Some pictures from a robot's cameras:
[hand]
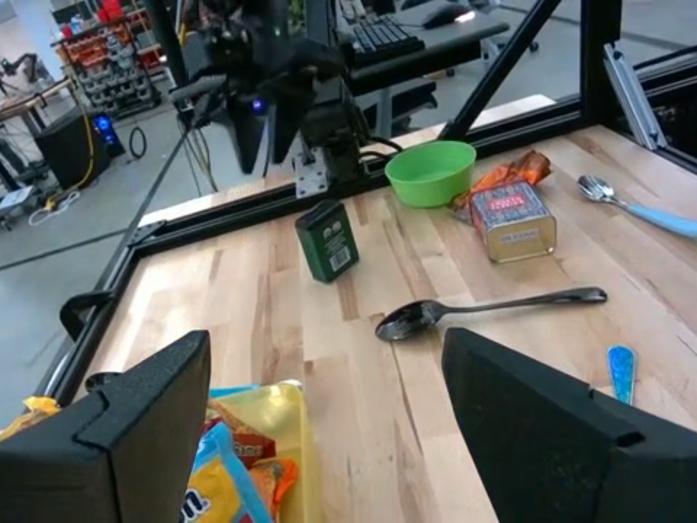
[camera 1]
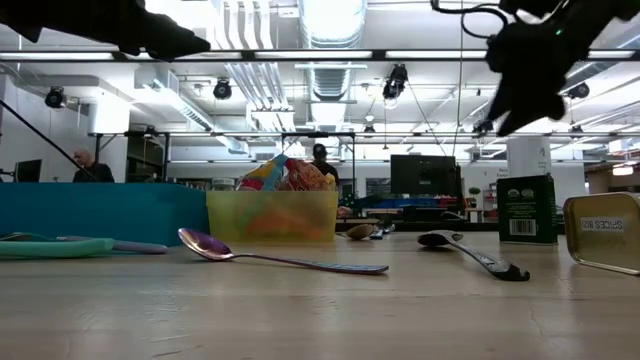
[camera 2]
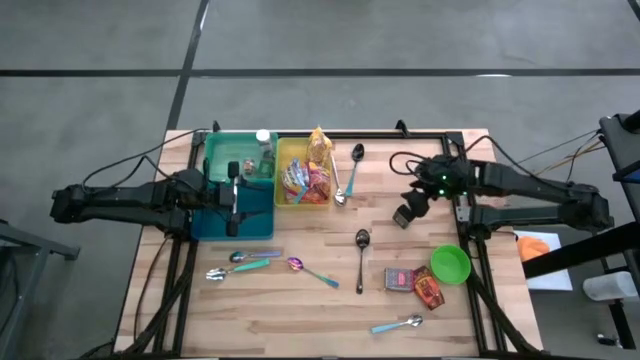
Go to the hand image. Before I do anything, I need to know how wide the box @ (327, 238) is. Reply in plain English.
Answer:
The physical width of the box @ (327, 238) comes out to 6.3 centimetres.
